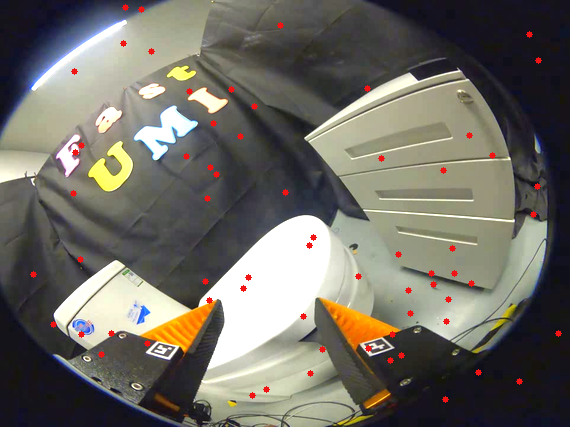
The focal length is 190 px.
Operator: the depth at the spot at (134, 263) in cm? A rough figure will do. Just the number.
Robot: 76
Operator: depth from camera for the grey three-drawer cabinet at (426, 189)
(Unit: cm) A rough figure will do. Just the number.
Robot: 27
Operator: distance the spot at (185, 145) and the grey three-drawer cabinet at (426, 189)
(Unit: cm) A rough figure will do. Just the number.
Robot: 108
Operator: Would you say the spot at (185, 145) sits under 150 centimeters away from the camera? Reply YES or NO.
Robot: YES
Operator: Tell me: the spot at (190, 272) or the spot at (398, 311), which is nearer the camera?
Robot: spot at (398, 311)
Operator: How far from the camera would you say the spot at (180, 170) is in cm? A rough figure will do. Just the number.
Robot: 89
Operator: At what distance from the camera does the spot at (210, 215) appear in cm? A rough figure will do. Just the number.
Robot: 94
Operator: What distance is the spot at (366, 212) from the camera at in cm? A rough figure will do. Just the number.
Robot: 47
